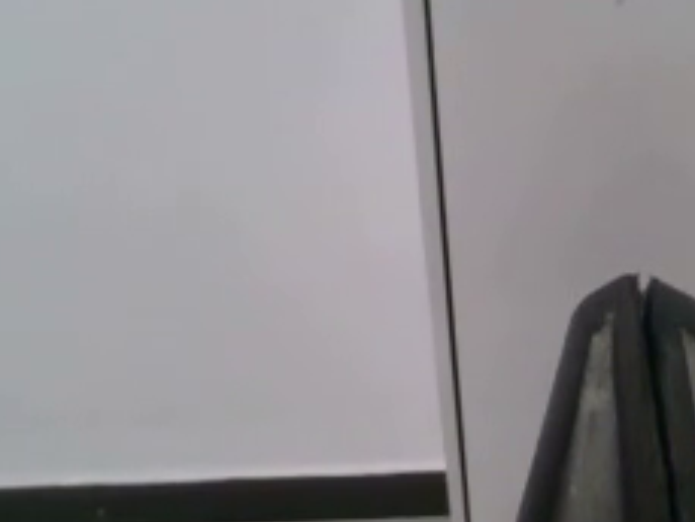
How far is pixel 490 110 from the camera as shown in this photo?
420 mm

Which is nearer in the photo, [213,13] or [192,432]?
[213,13]

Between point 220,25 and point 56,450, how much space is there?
0.479 m

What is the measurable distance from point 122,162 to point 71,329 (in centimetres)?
18.1

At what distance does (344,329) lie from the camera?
863mm

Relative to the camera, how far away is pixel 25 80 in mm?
746

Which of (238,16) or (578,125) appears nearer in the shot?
(578,125)

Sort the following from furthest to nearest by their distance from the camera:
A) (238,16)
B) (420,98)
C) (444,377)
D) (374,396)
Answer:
(374,396)
(238,16)
(444,377)
(420,98)

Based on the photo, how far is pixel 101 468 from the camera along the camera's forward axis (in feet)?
3.294

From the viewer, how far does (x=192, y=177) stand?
780mm

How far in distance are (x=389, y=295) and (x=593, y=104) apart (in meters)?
0.435

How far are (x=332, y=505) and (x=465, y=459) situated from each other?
469 millimetres

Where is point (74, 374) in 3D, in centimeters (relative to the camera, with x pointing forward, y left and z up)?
(92.5, 23.0, -10.1)

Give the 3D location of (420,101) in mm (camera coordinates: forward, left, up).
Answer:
(415, -31, 64)

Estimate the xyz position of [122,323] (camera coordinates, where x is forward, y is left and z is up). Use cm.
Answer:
(88.3, 18.0, -5.4)

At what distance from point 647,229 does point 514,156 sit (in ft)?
0.255

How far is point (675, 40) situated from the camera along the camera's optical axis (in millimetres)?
398

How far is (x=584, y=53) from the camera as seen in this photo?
1.321 ft

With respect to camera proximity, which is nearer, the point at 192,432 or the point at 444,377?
the point at 444,377

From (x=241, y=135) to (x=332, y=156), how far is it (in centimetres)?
6.5

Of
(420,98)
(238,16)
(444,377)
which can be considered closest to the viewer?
(420,98)

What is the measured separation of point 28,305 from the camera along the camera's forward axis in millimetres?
879

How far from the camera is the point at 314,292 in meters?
0.841
